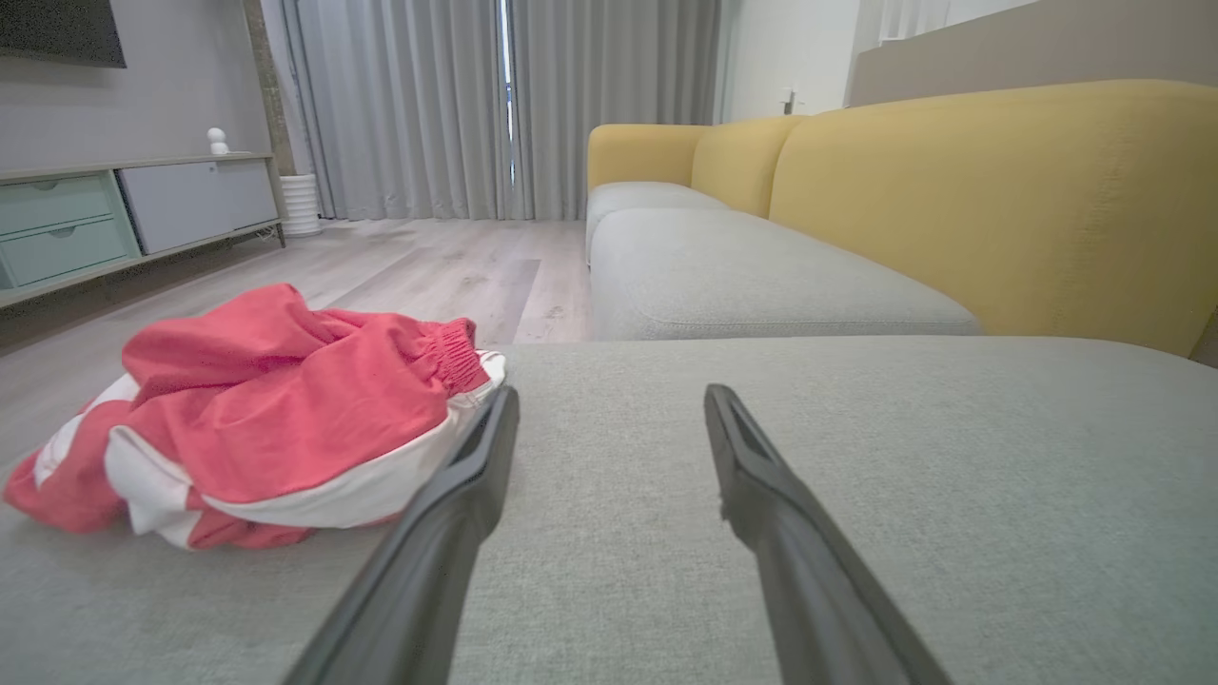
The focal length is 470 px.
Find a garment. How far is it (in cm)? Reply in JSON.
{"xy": [277, 410], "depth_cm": 21.0}
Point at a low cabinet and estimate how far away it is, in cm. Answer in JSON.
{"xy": [115, 214], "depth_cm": 157.5}
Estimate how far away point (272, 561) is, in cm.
21.1
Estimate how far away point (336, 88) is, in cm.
318.3
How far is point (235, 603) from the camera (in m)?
0.193
